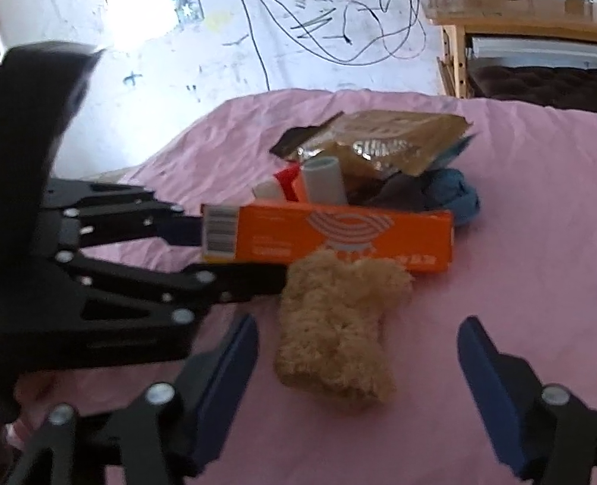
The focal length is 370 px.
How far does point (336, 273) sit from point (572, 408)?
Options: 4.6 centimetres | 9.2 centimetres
9.2 centimetres
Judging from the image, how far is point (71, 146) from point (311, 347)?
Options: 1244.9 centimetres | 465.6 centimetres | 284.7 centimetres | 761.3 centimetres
284.7 centimetres
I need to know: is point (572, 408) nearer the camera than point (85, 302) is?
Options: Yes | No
Yes
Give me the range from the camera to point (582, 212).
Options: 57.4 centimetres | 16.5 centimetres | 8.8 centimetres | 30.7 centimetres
16.5 centimetres
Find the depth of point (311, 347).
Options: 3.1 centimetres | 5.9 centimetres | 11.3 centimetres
11.3 centimetres
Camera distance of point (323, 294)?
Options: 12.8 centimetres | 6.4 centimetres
12.8 centimetres
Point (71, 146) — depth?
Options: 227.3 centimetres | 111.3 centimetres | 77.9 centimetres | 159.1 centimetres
227.3 centimetres
